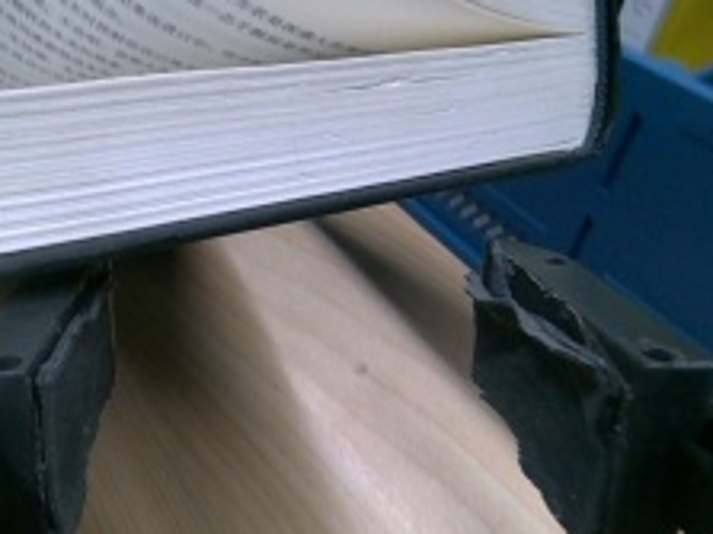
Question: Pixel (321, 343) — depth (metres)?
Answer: 0.231 m

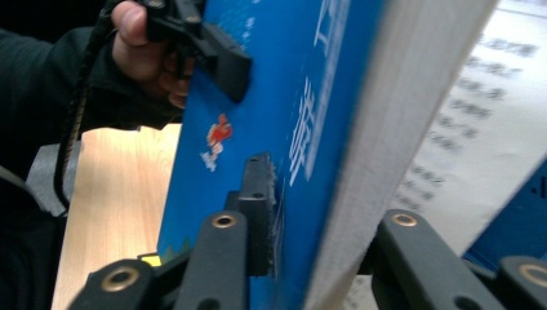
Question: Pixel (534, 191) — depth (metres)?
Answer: 0.369 m

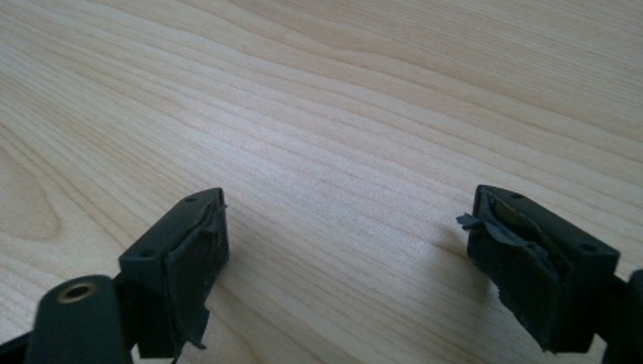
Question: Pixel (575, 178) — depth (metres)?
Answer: 0.118 m

